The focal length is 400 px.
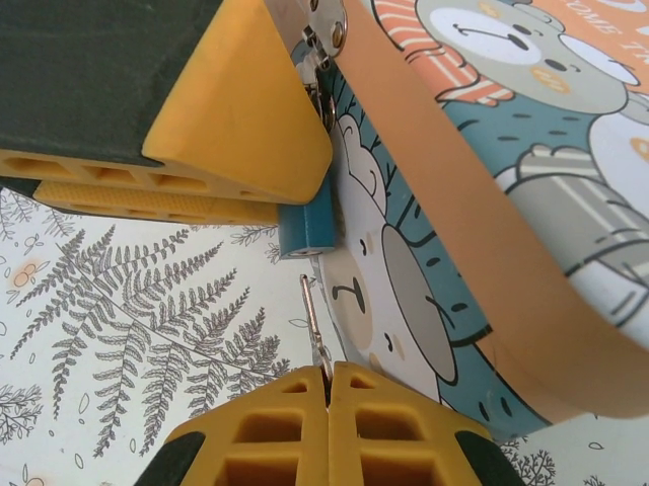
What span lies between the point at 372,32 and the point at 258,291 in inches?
5.18

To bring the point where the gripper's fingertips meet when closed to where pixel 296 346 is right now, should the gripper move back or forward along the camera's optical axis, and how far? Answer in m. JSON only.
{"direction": "forward", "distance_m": 0.072}

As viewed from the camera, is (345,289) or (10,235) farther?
(10,235)

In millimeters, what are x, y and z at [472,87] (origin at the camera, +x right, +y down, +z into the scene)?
(21, -22, 57)

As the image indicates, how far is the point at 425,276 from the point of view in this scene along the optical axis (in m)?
0.071

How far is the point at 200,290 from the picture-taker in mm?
188

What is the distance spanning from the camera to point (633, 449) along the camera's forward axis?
0.421 ft

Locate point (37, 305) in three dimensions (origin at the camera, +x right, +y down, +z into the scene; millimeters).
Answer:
(-147, 32, 202)

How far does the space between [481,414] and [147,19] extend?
82 millimetres

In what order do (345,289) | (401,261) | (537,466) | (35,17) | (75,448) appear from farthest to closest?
1. (75,448)
2. (537,466)
3. (345,289)
4. (401,261)
5. (35,17)

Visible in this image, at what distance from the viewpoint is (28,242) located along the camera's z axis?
22.5cm

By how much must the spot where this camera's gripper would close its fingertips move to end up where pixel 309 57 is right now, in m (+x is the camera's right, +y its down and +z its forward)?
(-0.004, -0.079, 0.002)

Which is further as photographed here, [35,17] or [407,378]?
[407,378]

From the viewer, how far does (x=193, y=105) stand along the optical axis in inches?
2.45

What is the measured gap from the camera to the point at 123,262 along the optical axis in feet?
0.673

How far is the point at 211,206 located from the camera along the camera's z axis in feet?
0.335

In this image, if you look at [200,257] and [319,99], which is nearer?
[319,99]

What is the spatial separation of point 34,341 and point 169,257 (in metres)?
0.074

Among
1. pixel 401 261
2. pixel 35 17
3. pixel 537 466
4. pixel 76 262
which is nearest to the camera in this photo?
pixel 35 17

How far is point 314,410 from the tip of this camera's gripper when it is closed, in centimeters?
2.3

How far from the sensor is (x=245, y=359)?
0.167m

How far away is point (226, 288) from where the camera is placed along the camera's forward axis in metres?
0.186

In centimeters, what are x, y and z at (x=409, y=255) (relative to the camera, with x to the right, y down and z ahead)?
(1.6, 0.3, 7.4)

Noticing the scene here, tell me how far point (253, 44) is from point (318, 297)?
0.401 ft

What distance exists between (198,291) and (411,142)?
15.0 centimetres

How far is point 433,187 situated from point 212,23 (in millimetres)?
44

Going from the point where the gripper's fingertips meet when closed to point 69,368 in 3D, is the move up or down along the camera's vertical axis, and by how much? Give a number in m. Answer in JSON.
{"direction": "down", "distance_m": 0.023}
